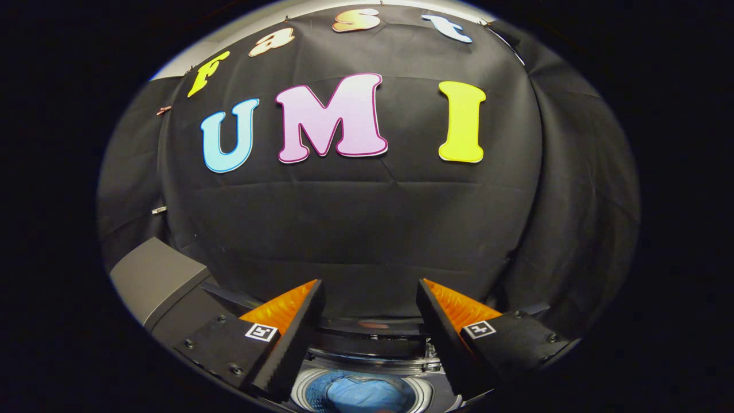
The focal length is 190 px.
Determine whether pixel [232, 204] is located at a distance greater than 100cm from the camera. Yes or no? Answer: no
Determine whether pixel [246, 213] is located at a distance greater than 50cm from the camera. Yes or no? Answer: yes
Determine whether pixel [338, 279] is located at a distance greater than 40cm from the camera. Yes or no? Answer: yes
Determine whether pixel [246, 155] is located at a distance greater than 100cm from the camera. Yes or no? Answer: no
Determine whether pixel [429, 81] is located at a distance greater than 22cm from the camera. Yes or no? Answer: yes
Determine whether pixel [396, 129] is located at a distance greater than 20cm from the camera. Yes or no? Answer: yes
